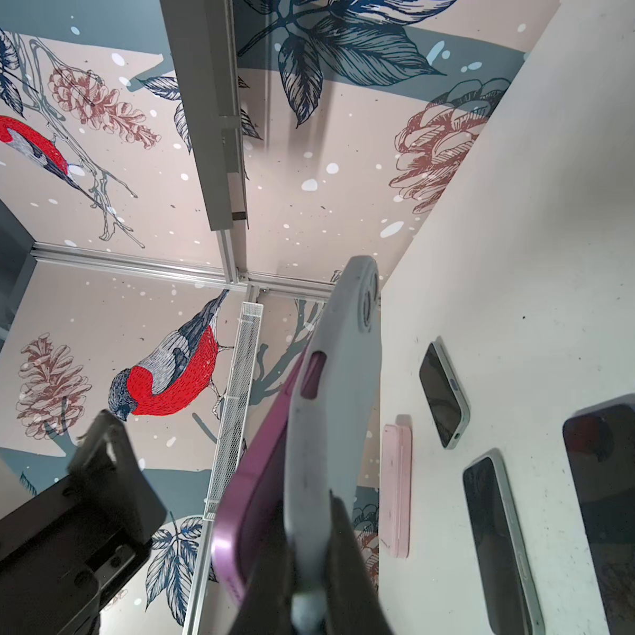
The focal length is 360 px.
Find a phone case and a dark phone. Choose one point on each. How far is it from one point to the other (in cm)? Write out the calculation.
Phone case: at (397, 435), depth ≈ 65.0 cm
Dark phone: at (446, 413), depth ≈ 50.4 cm
Difference in the image plane ≈ 8.2 cm
Depth difference = 65.0 - 50.4 = 14.6 cm
Distance = sqrt(difference in the image plane^2 + depth difference^2) = sqrt(8.2^2 + 14.6^2) = 16.7 cm
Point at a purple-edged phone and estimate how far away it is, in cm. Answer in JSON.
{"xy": [253, 495], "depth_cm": 8.8}
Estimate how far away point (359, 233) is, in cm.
79.9
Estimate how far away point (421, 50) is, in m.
0.46
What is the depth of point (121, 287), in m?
0.96
